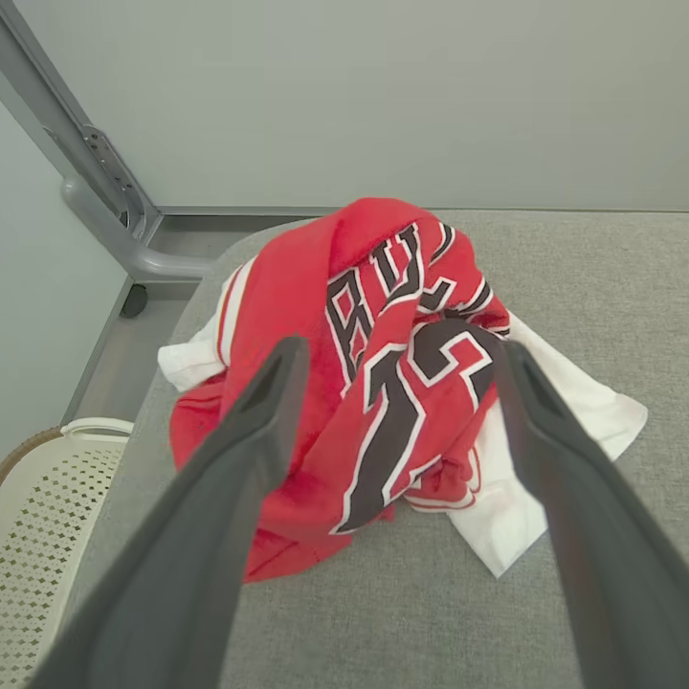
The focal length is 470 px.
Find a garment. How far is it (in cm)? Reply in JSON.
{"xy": [367, 283], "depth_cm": 18.2}
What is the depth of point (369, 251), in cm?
19.6
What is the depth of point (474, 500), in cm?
20.4
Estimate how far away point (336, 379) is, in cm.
16.1
